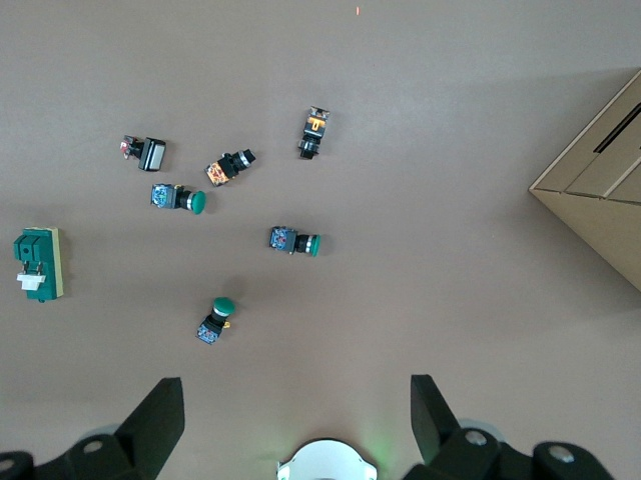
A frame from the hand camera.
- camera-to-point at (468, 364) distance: 0.69 m.
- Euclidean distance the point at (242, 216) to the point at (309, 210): 0.11 m.
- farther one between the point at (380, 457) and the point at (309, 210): The point at (380, 457).
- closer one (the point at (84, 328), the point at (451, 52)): The point at (451, 52).
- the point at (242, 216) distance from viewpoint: 0.64 m.
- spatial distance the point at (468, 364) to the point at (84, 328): 0.69 m.
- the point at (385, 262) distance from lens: 0.66 m.
